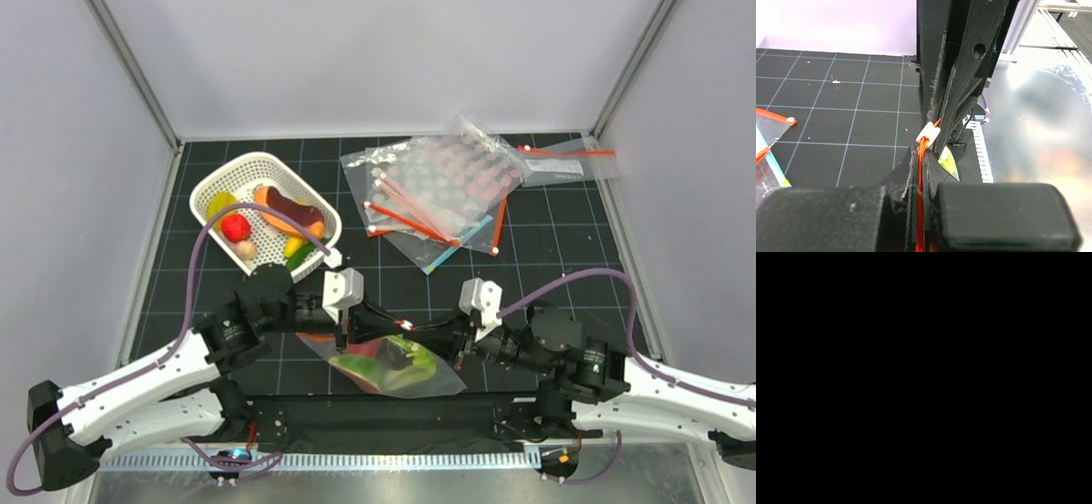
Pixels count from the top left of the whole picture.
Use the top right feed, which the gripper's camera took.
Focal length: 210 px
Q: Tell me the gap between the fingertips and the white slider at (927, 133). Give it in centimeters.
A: About 1.8 centimeters.
